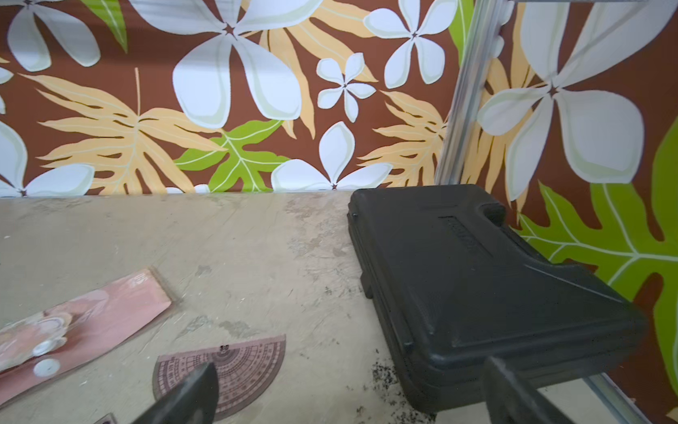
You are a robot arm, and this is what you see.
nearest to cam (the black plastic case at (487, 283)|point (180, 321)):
the black plastic case at (487, 283)
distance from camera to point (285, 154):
49.3 centimetres
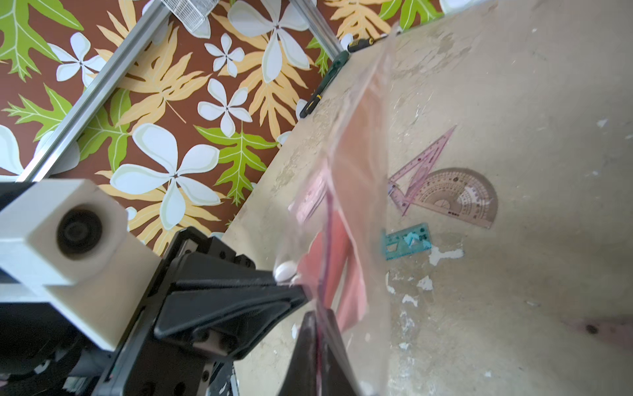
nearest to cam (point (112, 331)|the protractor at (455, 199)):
point (112, 331)
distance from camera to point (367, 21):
60.0 centimetres
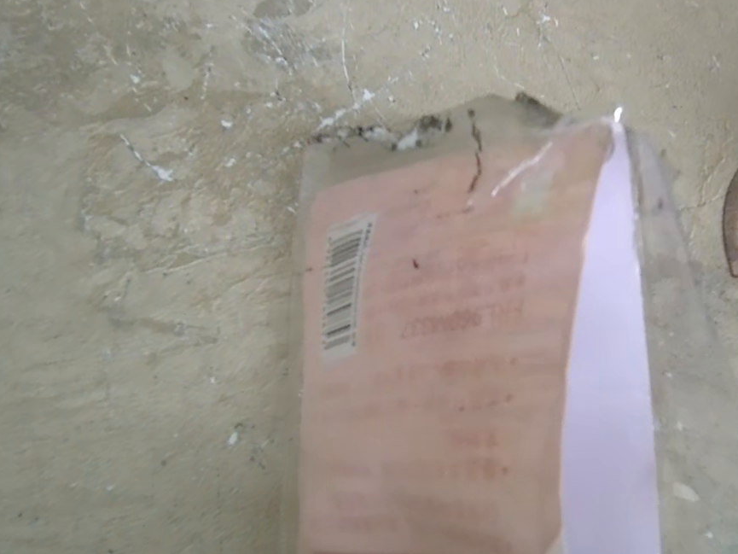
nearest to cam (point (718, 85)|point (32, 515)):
point (32, 515)
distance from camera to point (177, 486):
14.4 centimetres
